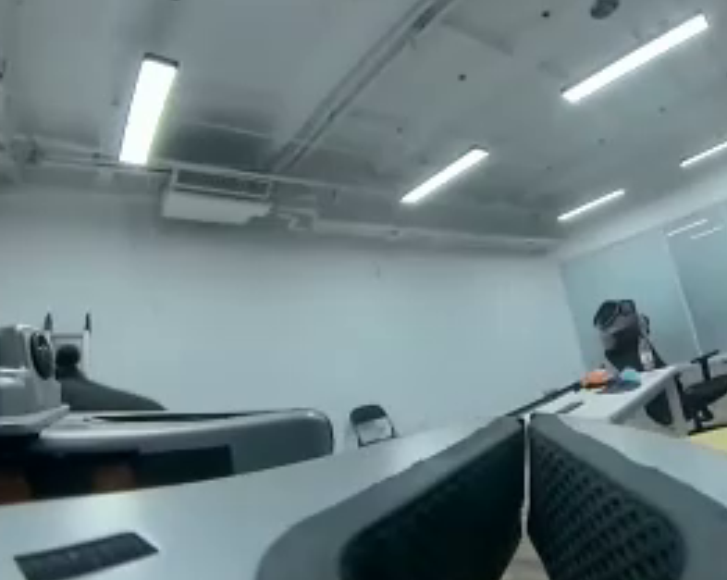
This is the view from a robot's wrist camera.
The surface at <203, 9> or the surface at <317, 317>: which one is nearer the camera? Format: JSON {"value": "surface at <203, 9>"}
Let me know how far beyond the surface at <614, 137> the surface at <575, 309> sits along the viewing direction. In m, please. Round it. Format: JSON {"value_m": 1.7}
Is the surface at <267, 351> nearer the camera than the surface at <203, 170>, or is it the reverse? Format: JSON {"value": "surface at <203, 170>"}
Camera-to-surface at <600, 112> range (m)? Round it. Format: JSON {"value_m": 4.4}
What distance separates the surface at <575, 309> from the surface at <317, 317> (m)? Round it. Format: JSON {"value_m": 4.5}
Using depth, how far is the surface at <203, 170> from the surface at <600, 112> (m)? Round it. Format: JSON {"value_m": 4.6}
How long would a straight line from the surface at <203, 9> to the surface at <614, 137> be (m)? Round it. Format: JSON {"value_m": 5.4}
